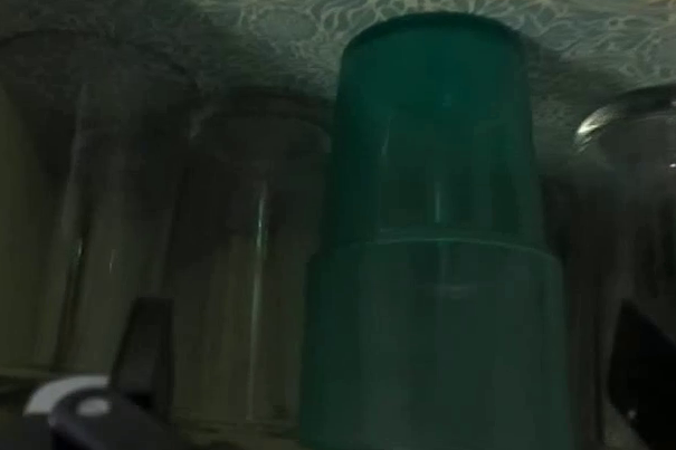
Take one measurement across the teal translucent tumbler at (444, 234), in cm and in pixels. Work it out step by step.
Physical size ≈ 6.7 cm
Opposite edges: (323, 228), (544, 240)
Size in the image = √((544 − 323)² + (240 − 228)²) = 221 px
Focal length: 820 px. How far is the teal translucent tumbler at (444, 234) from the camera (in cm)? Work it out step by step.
Distance = focal length × physical size / size in the image = 820 × 6.7 / 221 = 24.9 cm
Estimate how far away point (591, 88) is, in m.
0.31
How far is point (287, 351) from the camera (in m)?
0.33
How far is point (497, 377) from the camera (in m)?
0.23
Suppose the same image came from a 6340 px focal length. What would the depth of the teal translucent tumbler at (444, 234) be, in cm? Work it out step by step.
Distance = focal length × physical size / size in the image = 6340 × 6.7 / 221 = 192.2 cm
